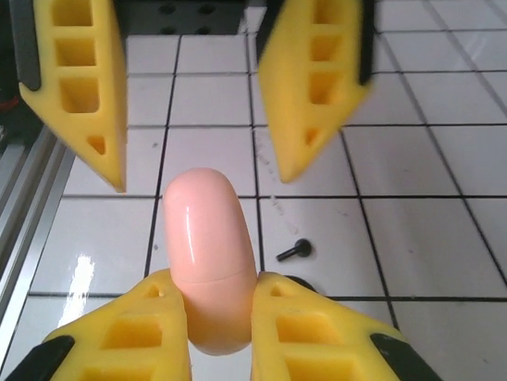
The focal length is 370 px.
- How long would a straight line from the black earbud at (294, 251) to the pink case at (206, 251) be (inches)? A rough figure will do. Just the number.
= 10
- The length of the pink case at (206, 251) is what (inches)? A rough figure will do. Just the number.
= 2
- Can the hand, opened 0.3 inches, get around the pink case at (206, 251)? Write 1 for yes and 0 for no.
= 0
- Which has the larger depth value, the pink case at (206, 251) or the black earbud at (294, 251)?
= black earbud
